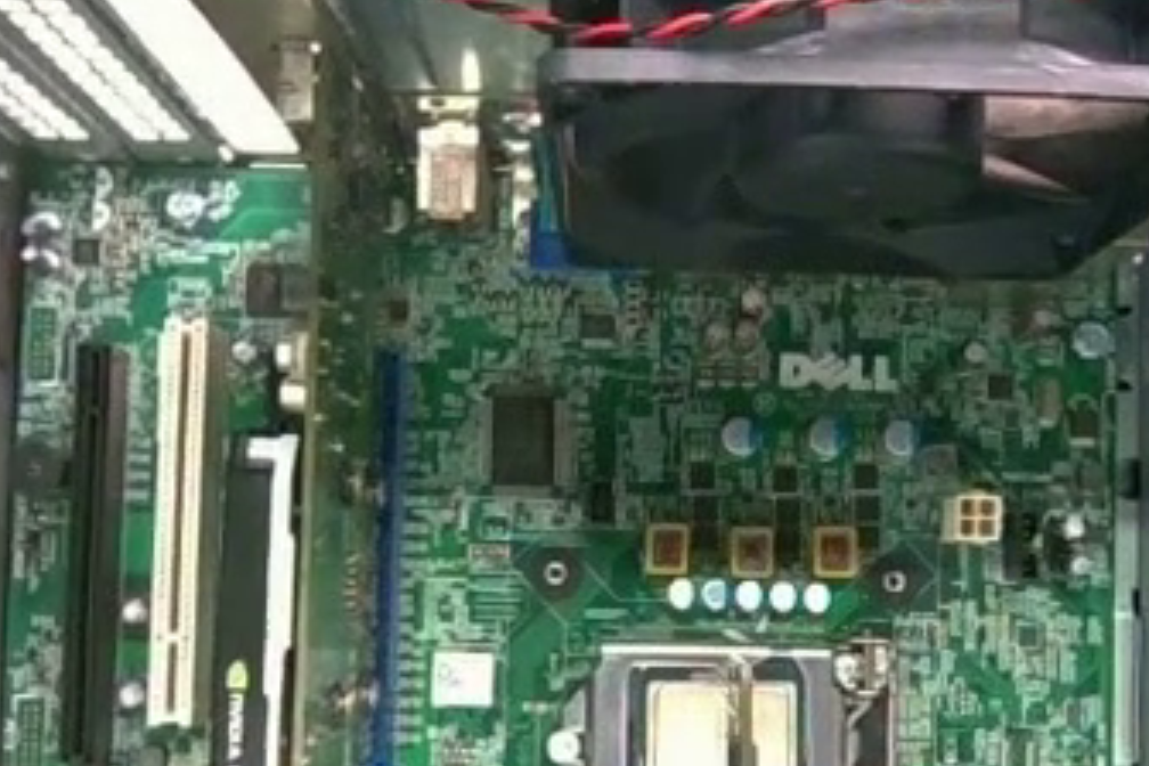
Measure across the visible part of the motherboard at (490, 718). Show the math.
Real span ≈ 24.4 cm
Opposite edges: (4, 713), (1109, 725)
Apparent span = √((1109 − 4)² + (725 − 713)²) = 1105 px
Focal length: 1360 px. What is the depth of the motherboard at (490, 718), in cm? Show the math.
Distance = focal length × real span / apparent span = 1360 × 24.4 / 1105 = 30.0 cm
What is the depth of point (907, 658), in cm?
30.1
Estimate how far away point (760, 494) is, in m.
0.301
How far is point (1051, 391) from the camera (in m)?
0.303
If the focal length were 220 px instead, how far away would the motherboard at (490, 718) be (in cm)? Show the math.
Distance = focal length × real span / apparent span = 220 × 24.4 / 1105 = 4.9 cm
